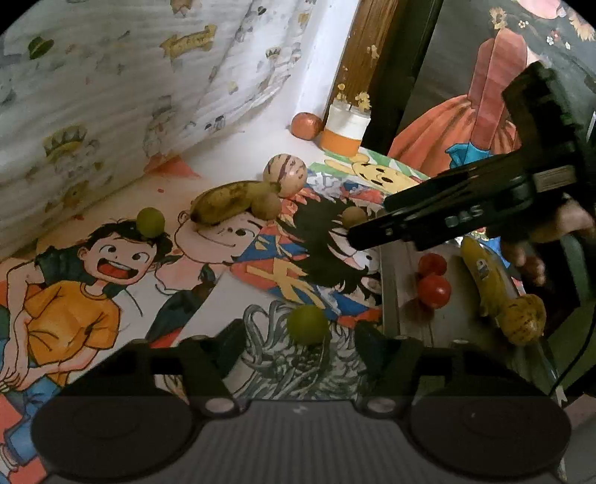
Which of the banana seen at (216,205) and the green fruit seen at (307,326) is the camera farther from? banana
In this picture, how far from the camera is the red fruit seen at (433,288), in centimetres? 22.2
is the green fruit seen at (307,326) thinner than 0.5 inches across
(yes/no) No.
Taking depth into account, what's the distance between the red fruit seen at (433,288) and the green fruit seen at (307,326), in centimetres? 12.6
